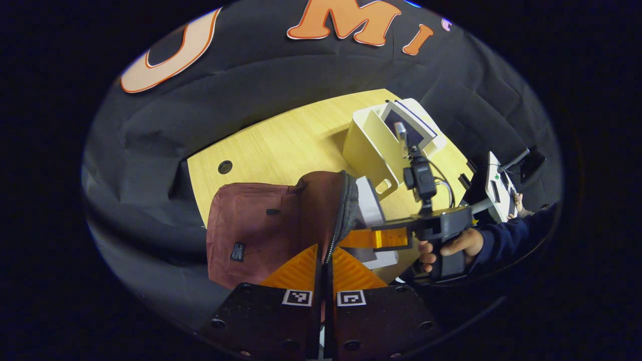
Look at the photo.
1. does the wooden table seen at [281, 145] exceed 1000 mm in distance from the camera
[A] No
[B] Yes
[A] No
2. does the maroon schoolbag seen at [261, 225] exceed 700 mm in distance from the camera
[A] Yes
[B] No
[B] No
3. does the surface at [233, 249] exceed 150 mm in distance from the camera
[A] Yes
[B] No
[A] Yes
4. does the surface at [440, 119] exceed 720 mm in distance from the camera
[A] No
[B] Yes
[B] Yes
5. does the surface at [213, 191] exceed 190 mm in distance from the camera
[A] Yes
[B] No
[A] Yes
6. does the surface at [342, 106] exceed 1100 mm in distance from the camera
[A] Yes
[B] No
[B] No
